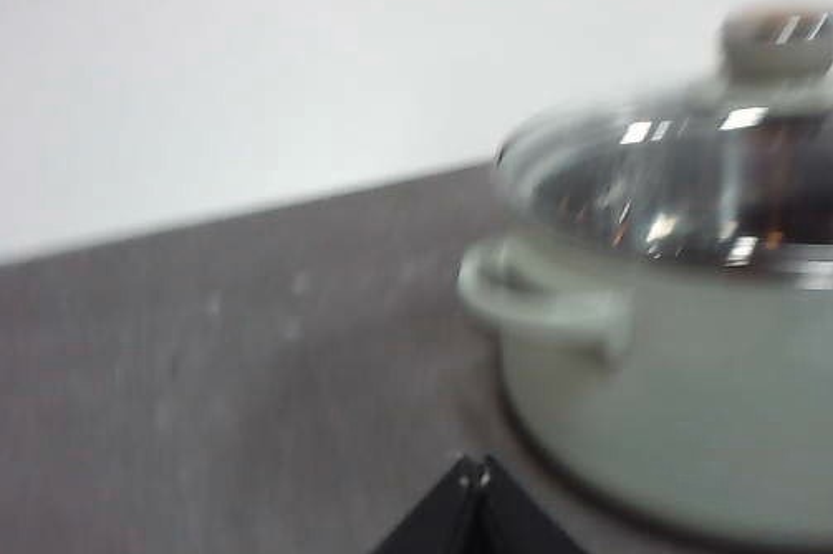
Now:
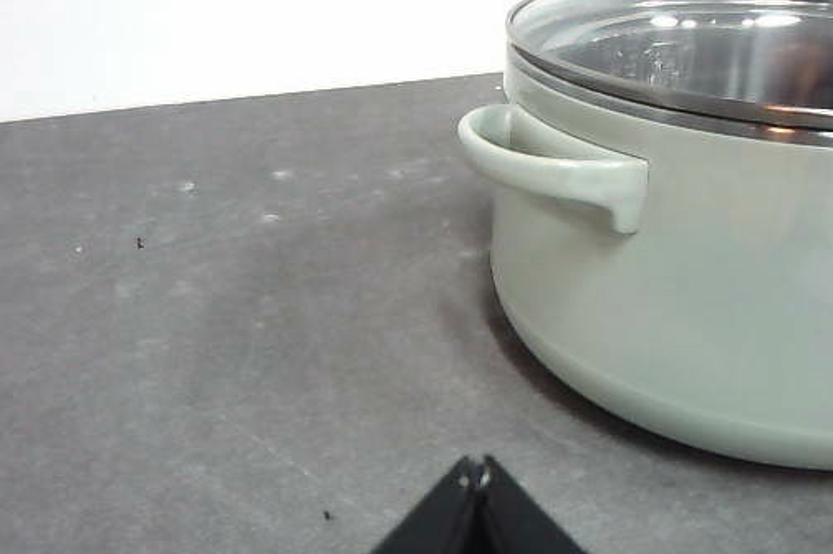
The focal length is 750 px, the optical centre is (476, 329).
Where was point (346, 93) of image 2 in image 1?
[356, 197]
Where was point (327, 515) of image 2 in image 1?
out of view
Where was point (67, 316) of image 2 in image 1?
[111, 444]
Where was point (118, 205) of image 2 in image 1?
[151, 328]
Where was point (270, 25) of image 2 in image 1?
[282, 141]
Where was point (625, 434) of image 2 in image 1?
[642, 526]
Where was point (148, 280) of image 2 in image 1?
[183, 401]
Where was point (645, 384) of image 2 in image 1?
[654, 482]
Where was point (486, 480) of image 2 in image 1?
on the gripper
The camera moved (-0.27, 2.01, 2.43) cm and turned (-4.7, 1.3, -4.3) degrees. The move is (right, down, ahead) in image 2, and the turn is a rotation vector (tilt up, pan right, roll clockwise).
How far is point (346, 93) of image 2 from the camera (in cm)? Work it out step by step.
Same point in image 1: (356, 197)
Lens distortion: small
Corrected for the turn = (356, 197) rotated by (4.7, -1.3, 4.3) degrees = (349, 122)
Disparity in y = 122 - 93 = 29 px
Pixels from centre = 122 - 329 = -207 px
Depth = (focal length * move down - pixels from centre * move ahead) / disparity = (750 * 2.01 - (-207) * 2.43) / 29 = (1507.5 - (-503.01)) / 29 = 2010.51 / 29 = 69.3 cm
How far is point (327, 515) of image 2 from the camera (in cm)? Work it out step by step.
Same point in image 1: out of view, so can't triangulate
Depth: about 27.2 cm
